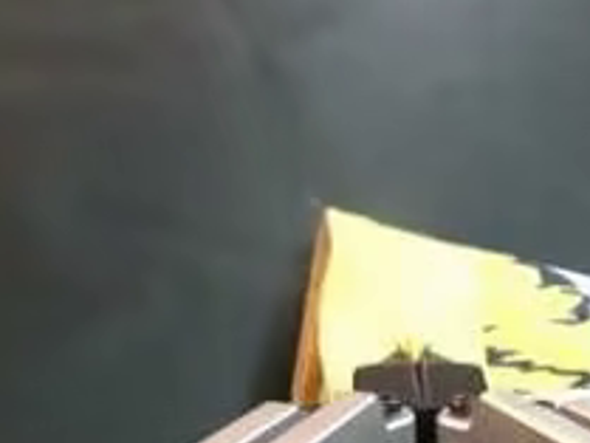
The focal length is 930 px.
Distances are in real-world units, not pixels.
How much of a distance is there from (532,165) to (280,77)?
11.5 cm

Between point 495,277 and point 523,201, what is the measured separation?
0.242 ft

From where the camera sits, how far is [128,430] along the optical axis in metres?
0.26

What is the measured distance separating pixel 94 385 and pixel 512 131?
22.8 centimetres

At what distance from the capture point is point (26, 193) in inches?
12.36

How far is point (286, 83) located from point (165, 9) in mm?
68

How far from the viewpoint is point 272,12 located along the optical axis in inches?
17.15

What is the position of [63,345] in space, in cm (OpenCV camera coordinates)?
(-6.5, 3.5, 27.3)

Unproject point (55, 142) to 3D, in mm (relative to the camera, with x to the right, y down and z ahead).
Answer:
(-84, -28, 334)

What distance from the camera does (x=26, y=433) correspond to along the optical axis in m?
0.25

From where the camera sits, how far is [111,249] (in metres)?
0.30

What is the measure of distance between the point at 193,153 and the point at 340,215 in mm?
65

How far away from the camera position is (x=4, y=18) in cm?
38.1

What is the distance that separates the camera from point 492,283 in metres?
0.31

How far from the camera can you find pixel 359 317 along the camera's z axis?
0.948 feet

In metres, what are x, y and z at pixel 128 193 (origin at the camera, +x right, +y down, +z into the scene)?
(-0.056, -0.010, 0.325)

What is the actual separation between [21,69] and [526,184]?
20.7 cm

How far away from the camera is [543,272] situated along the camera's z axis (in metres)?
0.33
